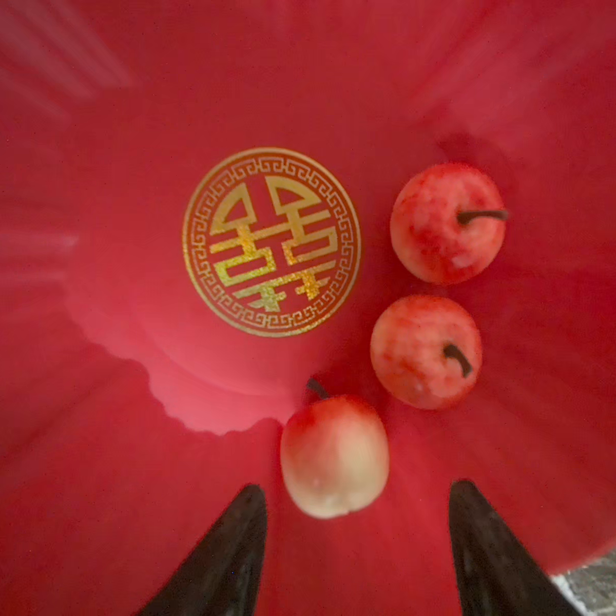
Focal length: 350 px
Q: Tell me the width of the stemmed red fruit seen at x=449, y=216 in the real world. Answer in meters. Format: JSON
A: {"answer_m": 0.034}
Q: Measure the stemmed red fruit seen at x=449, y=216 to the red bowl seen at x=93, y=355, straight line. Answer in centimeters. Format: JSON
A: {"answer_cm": 11.9}
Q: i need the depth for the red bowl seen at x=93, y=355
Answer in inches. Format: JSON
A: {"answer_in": 4.4}
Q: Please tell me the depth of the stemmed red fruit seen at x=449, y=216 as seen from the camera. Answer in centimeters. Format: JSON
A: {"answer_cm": 9.8}
